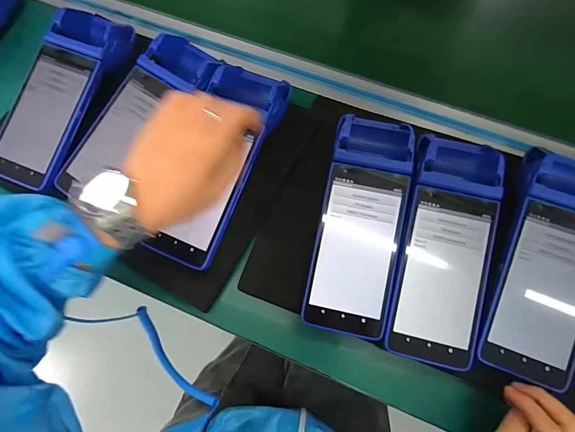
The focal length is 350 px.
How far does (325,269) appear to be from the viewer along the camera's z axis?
0.339 m

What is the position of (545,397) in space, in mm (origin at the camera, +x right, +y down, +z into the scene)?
(209, 147, 280)

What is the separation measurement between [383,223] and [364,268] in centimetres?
4.8

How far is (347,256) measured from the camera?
34.1cm

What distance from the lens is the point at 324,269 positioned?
33.9cm

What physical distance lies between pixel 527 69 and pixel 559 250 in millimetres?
549

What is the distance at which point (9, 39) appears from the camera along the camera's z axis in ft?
1.532

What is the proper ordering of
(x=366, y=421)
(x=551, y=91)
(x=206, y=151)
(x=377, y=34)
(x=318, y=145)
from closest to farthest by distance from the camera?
(x=206, y=151) → (x=318, y=145) → (x=366, y=421) → (x=551, y=91) → (x=377, y=34)

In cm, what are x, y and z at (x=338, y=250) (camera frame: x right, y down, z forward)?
(5.0, 3.4, 34.2)

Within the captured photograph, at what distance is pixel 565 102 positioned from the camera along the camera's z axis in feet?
2.133

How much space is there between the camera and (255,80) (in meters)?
0.407

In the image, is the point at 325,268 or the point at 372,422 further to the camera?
the point at 372,422

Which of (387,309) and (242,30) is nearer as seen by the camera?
(387,309)

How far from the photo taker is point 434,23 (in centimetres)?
83.9

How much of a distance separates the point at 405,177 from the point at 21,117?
1.406 ft

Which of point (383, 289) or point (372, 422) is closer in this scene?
point (383, 289)

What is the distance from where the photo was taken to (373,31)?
0.893 metres

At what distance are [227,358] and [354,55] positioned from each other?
2.590 ft

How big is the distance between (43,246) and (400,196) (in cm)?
30.1

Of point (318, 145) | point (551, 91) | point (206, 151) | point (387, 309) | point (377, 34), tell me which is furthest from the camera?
point (377, 34)

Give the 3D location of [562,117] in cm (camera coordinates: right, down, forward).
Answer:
(52.4, -18.7, 66.0)

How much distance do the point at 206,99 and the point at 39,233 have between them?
0.153 metres

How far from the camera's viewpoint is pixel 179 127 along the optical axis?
261 mm
